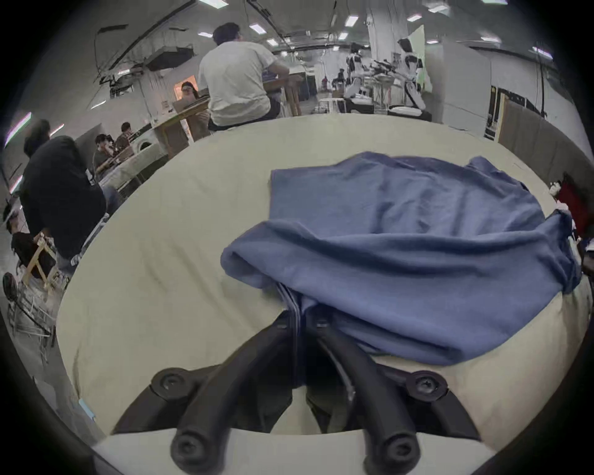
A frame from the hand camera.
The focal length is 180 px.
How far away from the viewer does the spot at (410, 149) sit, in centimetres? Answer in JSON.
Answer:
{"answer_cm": 35.1}
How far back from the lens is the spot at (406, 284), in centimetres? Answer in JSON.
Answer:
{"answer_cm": 12.7}
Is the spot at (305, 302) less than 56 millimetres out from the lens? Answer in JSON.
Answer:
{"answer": false}
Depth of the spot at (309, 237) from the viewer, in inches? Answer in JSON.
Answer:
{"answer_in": 6.0}
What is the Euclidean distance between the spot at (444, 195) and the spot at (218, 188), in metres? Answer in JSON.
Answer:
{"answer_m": 0.402}
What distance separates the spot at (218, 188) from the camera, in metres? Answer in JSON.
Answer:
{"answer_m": 0.330}
